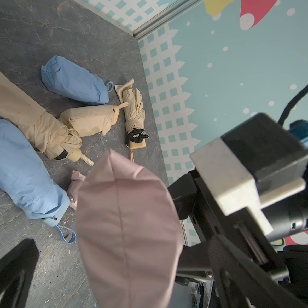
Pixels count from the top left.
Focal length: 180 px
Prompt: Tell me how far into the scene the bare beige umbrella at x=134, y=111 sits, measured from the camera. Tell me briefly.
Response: Estimated at 53.7 cm.

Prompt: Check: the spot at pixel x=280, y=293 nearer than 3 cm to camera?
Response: No

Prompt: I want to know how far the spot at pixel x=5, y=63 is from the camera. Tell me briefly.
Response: About 25.4 cm from the camera.

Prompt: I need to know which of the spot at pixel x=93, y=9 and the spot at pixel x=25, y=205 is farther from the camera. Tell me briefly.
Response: The spot at pixel x=93, y=9, it's more distant.

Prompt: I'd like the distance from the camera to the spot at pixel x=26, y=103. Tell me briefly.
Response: Close to 23.1 cm.

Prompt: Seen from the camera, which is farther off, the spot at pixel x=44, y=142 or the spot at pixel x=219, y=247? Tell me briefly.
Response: the spot at pixel x=44, y=142

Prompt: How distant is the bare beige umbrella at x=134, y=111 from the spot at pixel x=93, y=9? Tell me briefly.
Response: My estimate is 34.9 cm.

